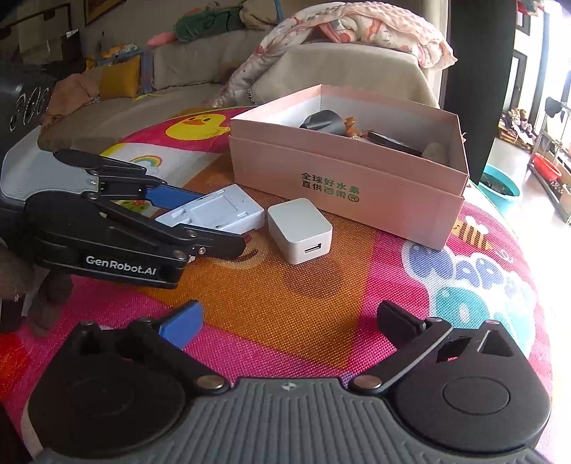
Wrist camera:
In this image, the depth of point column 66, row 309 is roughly 145 mm.
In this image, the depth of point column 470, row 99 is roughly 671 mm.
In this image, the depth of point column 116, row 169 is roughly 166 mm.
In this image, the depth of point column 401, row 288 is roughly 161 mm.
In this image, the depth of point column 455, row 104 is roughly 707 mm.
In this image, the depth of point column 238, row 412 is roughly 46 mm.
